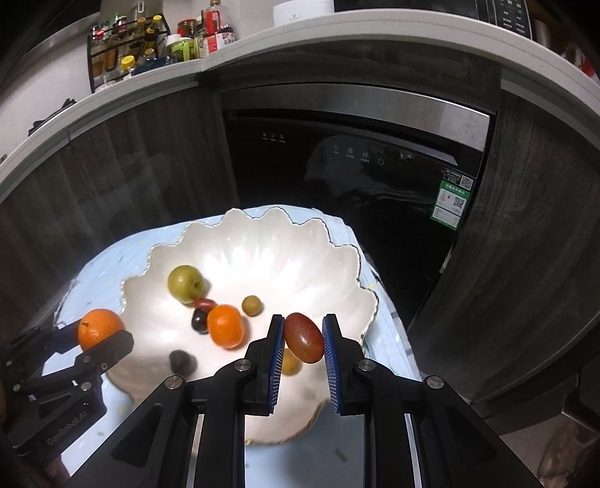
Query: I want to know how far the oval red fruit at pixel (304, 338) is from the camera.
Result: about 11.3 cm
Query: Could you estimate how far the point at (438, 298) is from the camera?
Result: about 37.1 cm
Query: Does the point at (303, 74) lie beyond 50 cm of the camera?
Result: no
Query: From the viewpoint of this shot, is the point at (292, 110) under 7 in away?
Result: no
